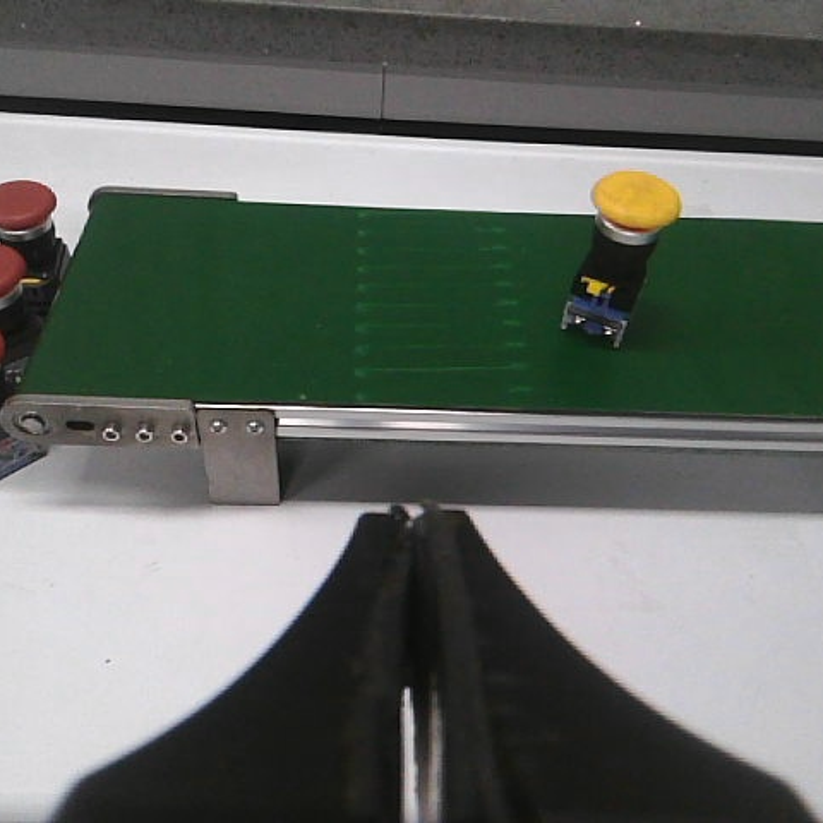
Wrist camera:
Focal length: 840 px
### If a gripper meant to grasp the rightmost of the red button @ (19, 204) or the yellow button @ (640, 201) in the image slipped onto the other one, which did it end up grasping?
the red button

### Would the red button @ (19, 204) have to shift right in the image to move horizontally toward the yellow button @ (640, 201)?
yes

